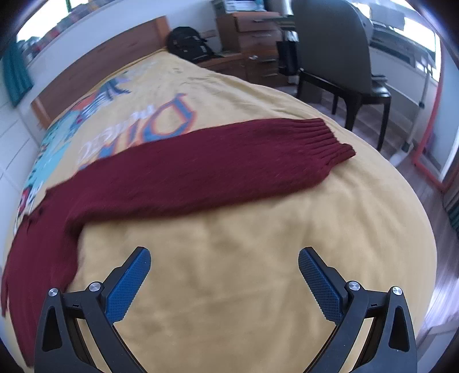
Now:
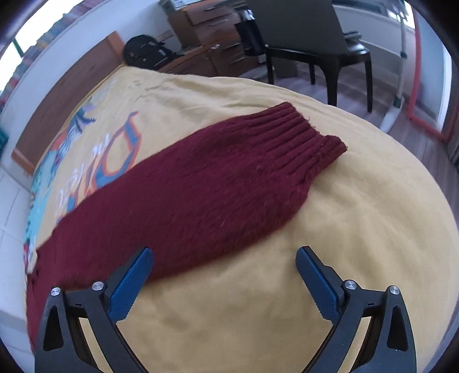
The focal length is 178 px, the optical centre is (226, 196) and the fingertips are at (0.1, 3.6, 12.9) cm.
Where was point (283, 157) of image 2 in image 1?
[316, 149]
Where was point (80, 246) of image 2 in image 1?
[122, 182]
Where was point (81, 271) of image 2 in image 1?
[119, 203]
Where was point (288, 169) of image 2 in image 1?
[319, 156]
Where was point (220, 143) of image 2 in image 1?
[273, 131]
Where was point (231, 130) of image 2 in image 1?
[281, 125]
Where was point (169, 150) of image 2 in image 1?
[229, 127]
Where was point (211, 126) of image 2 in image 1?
[265, 120]
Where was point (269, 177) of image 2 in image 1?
[307, 157]
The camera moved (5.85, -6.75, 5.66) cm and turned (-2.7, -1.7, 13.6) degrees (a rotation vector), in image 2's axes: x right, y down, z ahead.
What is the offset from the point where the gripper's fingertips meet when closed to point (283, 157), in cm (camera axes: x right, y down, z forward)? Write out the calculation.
Same point in image 1: (316, 149)
Lens distortion: too large to triangulate
Depth ≈ 15.6 cm
Right of the camera ≈ 5.3 cm
Down from the camera ≈ -3.6 cm
Offset = (right, down, depth) − fingertips = (5.3, -3.6, 15.6) − (0.1, 3.6, 12.9) = (5.2, -7.2, 2.7) cm
Between the fingers? no
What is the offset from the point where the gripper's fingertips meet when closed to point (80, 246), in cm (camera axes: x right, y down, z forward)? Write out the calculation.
Same point in image 1: (122, 182)
Lens distortion: too large to triangulate
Depth ≈ 18.3 cm
Right of the camera ≈ -20.9 cm
Down from the camera ≈ 7.1 cm
Offset = (right, down, depth) − fingertips = (-20.9, 7.1, 18.3) − (0.1, 3.6, 12.9) = (-21.0, 3.5, 5.4) cm
Between the fingers? no
